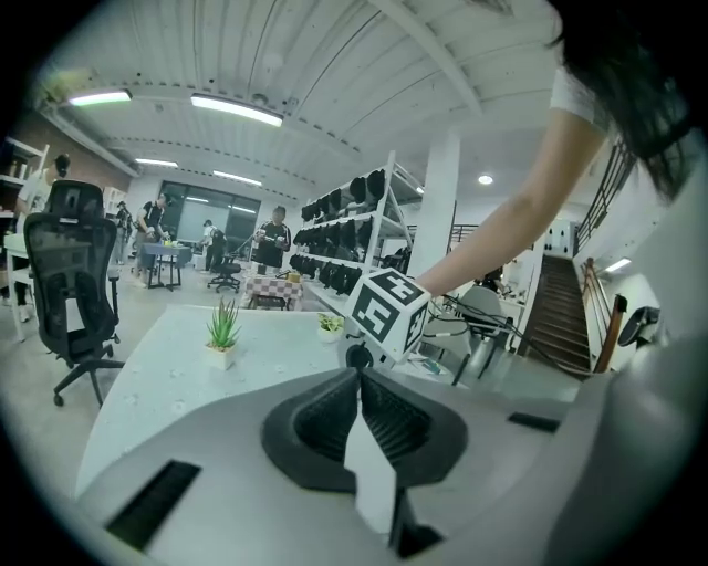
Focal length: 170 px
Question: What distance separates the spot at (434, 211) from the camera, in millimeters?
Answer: Maybe 1367 mm.

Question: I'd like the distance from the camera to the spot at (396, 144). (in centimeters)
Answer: Estimated at 203.3 cm.

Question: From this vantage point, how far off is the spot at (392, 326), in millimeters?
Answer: Around 161 mm.

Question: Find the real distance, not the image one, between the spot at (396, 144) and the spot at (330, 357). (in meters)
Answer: The distance is about 2.904 m.

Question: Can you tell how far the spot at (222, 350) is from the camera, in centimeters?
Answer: It's roughly 23.4 cm from the lens.

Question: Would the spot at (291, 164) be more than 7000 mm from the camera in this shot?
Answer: no

